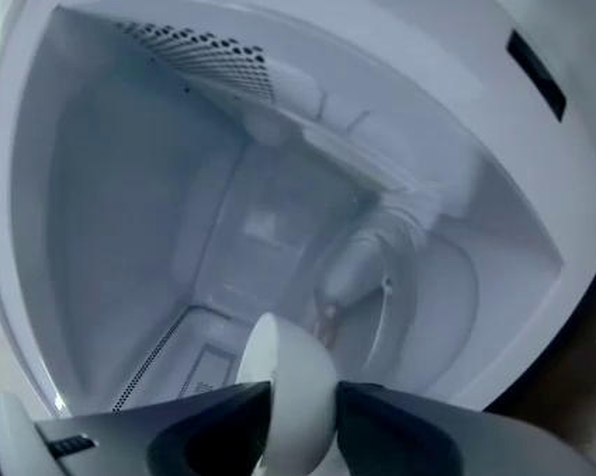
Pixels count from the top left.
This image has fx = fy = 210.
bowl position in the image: [294, 391]
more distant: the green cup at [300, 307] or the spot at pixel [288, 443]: No green cup visible.
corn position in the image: Corn not visible.
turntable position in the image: [443, 294]
